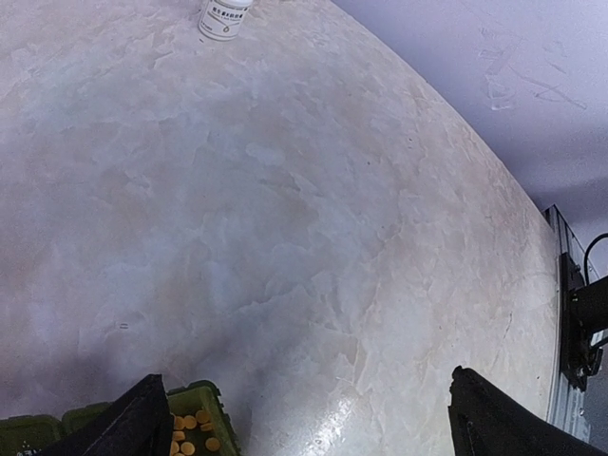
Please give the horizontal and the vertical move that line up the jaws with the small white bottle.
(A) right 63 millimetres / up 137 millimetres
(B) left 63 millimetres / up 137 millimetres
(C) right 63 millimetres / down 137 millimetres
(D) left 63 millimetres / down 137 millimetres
B
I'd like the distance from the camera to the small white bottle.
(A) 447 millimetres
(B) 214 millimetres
B
